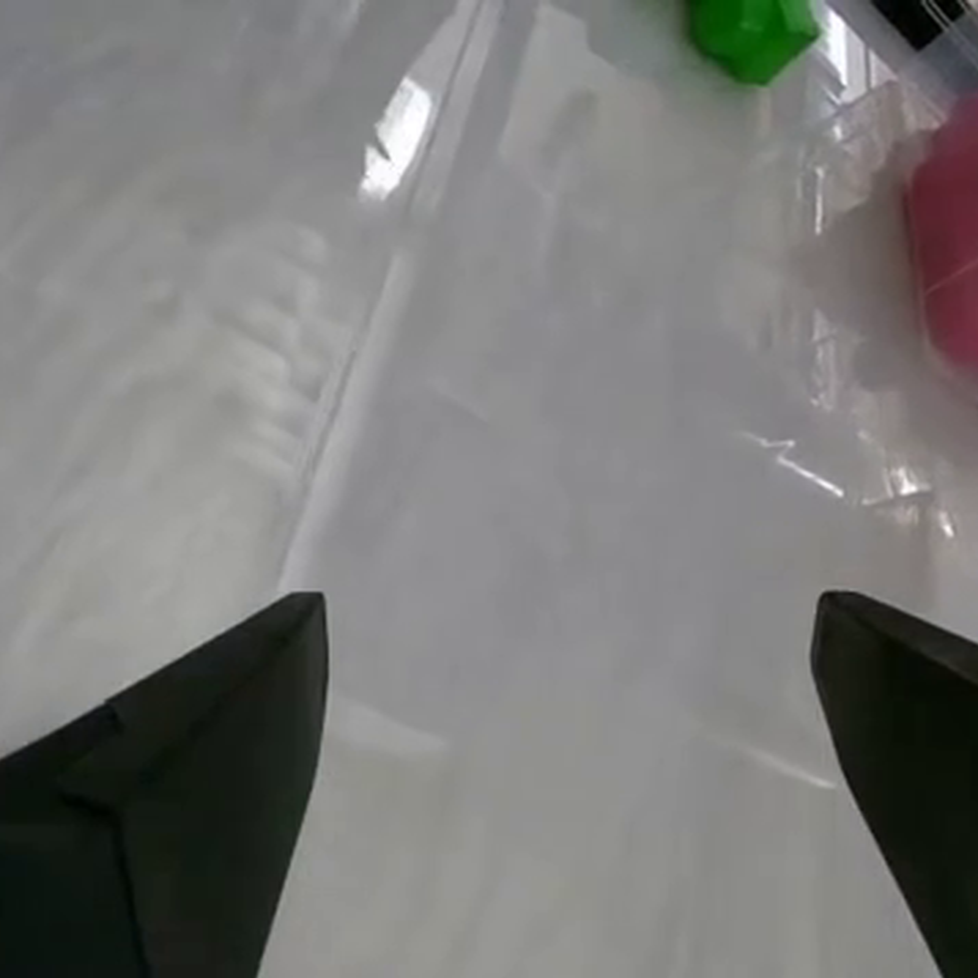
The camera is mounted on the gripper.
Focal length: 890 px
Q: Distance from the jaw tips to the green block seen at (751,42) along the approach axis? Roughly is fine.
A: ~30 cm
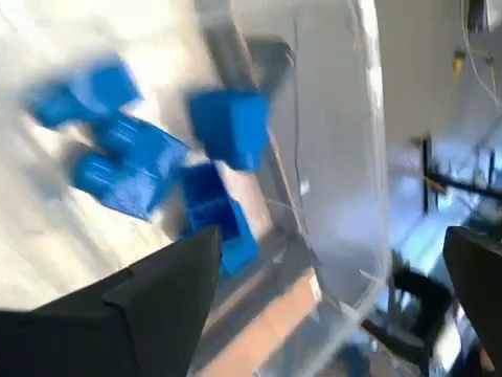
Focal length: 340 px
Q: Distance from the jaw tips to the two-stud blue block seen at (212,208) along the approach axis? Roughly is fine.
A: ~18 cm
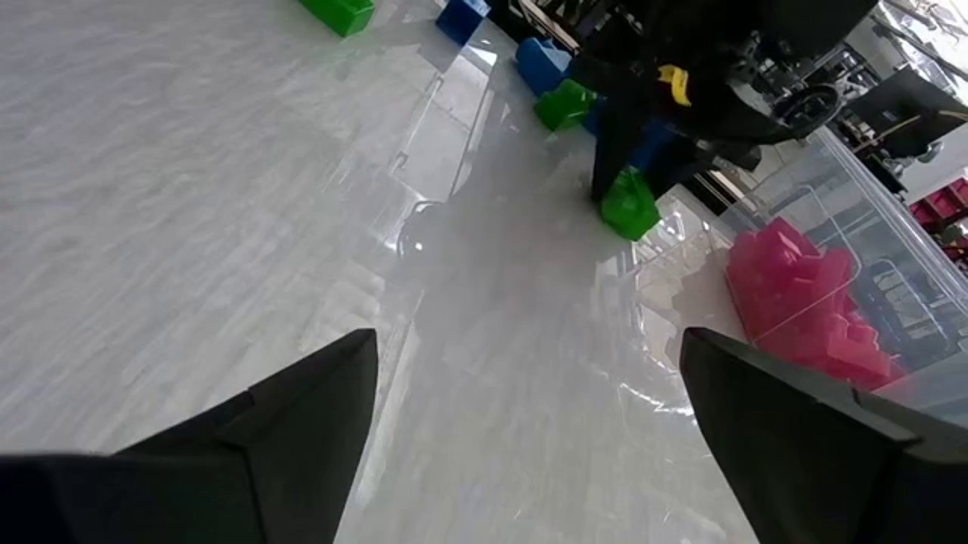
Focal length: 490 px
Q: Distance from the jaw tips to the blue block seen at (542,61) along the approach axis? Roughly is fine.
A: ~42 cm
